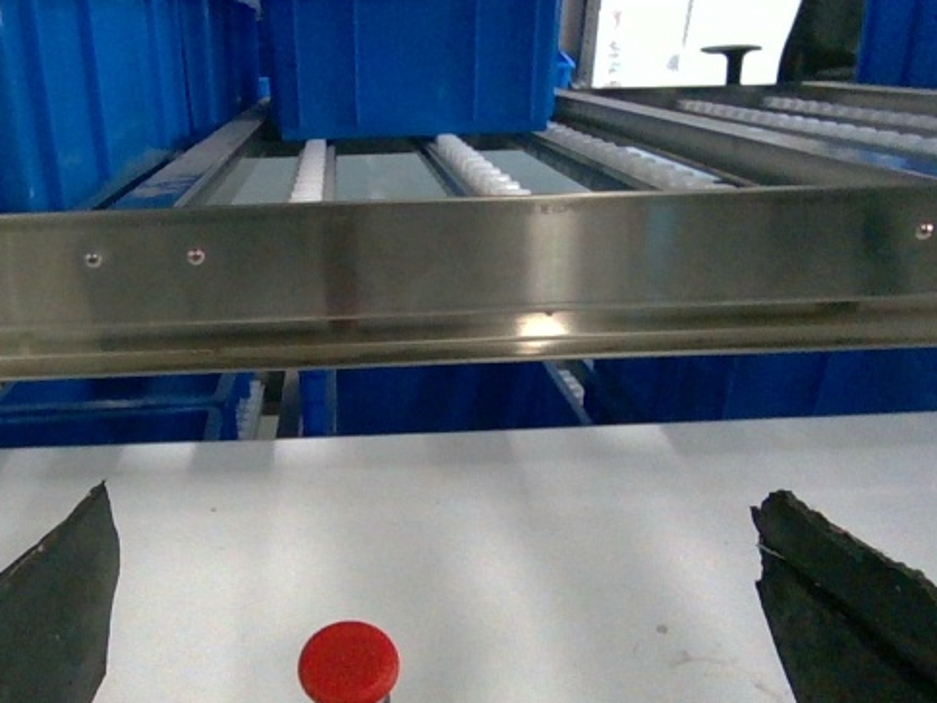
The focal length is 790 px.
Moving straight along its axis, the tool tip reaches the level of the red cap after 0.12 m.
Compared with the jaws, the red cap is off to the left.
